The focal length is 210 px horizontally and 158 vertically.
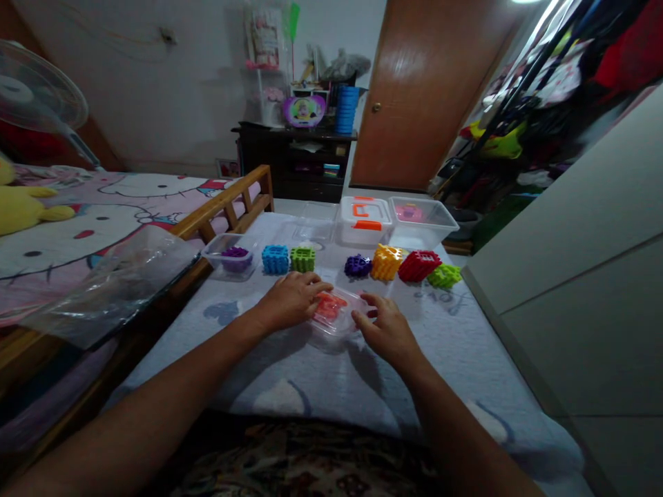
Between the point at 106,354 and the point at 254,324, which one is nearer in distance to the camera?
the point at 254,324

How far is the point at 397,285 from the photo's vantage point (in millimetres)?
520

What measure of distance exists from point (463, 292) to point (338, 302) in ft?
1.08

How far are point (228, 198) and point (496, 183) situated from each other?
208.4 cm

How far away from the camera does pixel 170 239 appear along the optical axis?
1.517 ft

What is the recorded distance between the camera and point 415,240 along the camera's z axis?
25.49 inches

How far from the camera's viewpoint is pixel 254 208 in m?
0.95

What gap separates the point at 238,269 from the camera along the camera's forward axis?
0.46m

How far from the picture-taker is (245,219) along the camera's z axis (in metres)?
0.86

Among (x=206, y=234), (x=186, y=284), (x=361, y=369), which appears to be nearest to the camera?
(x=361, y=369)

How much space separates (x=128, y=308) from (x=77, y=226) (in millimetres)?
696

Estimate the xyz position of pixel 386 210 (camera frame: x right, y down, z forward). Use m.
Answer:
(0.158, -0.145, 0.627)

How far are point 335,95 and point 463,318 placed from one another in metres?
1.99

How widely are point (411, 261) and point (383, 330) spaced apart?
0.817ft

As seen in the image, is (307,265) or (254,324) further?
(307,265)

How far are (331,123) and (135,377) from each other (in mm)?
2059

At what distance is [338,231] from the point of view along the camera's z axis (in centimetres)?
66.1

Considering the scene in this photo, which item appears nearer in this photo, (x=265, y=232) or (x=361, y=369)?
(x=361, y=369)

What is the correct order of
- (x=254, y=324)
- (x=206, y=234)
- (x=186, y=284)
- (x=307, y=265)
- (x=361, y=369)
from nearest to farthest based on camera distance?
(x=254, y=324), (x=361, y=369), (x=307, y=265), (x=186, y=284), (x=206, y=234)

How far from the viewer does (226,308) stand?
41.9 centimetres

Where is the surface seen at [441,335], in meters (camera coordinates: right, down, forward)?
(0.207, 0.218, 0.425)

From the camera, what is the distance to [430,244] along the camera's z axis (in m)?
0.66

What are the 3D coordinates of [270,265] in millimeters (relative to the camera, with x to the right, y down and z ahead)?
(-140, 51, 483)
